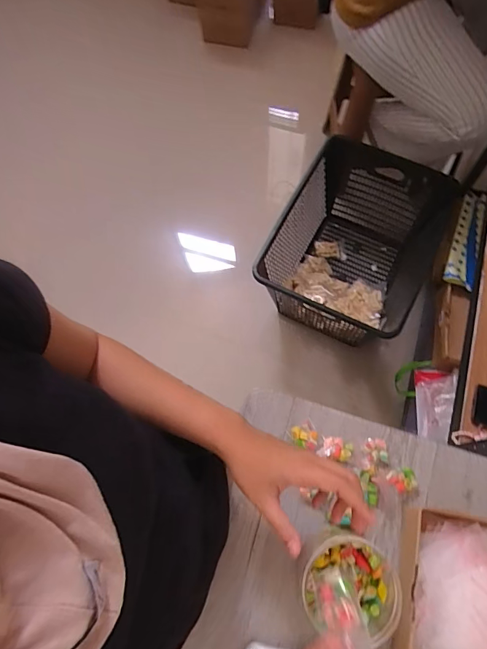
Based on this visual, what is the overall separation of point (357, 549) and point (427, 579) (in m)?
0.081

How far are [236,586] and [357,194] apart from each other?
4.522 feet

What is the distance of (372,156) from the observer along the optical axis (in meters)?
1.380

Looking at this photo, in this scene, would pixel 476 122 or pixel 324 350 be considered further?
pixel 324 350

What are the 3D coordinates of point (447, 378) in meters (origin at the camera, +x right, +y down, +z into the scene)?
(0.599, 0.159, 1.119)

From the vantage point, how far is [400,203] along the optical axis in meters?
1.440

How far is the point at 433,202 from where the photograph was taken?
138.2cm

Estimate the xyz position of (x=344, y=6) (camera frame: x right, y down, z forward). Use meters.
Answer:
(0.284, -0.879, 1.131)

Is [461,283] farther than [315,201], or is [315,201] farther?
[315,201]

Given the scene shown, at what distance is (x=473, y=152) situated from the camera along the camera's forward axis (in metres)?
1.182

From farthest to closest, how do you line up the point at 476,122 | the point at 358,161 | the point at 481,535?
1. the point at 358,161
2. the point at 476,122
3. the point at 481,535

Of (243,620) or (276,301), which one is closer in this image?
(243,620)

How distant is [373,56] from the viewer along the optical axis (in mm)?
1117

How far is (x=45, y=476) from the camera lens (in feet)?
0.706

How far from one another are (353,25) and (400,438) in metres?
1.203

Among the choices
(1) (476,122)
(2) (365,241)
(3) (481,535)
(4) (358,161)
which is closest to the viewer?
(3) (481,535)

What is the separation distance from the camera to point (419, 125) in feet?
3.962

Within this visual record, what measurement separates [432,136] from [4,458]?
4.477 feet

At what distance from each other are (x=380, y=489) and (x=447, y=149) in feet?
3.684

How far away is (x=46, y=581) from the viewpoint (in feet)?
0.672

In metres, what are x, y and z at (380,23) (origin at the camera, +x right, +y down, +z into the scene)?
(0.376, -0.816, 1.099)

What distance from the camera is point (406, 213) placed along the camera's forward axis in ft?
4.767

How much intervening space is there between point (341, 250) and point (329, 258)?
6.0 cm
